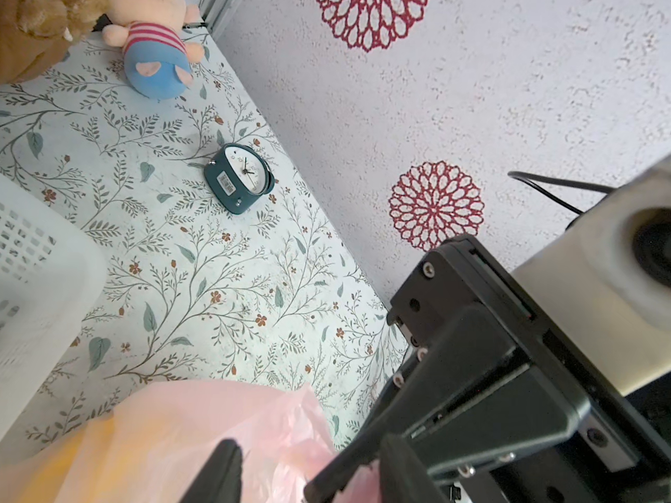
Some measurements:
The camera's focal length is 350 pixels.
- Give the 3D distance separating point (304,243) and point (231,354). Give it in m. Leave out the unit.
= 0.225
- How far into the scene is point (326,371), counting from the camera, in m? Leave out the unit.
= 0.545
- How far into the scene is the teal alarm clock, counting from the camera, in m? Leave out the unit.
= 0.487
